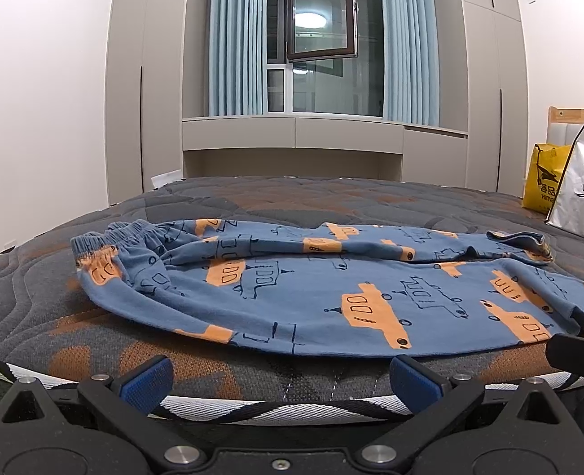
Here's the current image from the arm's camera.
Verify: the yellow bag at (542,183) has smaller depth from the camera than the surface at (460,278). nope
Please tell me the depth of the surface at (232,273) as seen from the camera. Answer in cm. I'd estimate 32.2 centimetres.
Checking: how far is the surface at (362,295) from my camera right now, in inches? About 10.7 inches from the camera.
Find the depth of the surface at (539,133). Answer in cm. Roughly 180.8 centimetres from the viewpoint.
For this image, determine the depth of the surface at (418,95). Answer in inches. Estimated at 91.2 inches.
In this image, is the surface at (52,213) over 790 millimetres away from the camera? yep
